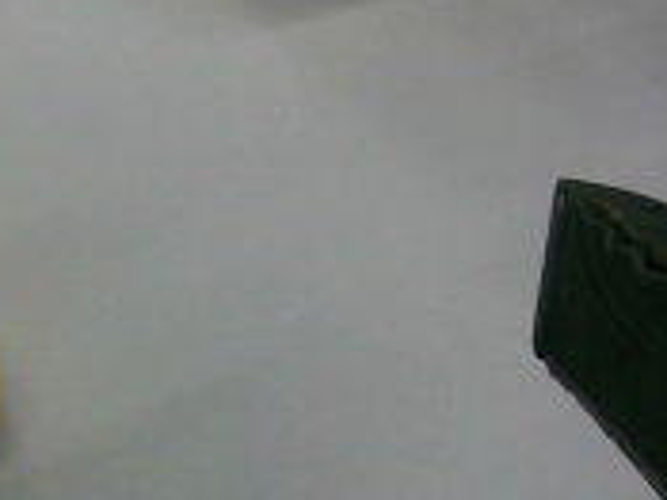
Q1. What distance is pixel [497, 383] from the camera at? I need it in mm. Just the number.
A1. 224

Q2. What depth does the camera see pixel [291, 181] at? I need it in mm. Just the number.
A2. 244

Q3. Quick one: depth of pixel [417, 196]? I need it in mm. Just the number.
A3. 257

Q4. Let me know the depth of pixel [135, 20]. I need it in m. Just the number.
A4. 0.27

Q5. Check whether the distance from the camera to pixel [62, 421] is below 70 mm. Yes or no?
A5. No.

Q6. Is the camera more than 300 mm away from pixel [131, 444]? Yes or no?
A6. No.

